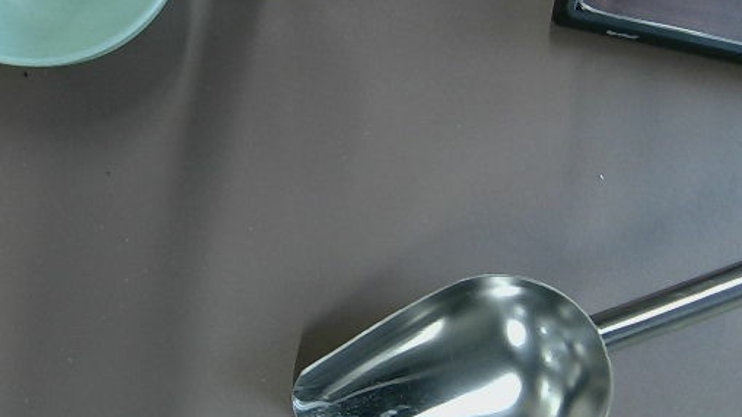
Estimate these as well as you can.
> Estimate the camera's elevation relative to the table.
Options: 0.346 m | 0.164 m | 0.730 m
0.346 m
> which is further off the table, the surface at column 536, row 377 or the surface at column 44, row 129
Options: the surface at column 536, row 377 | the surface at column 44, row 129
the surface at column 536, row 377
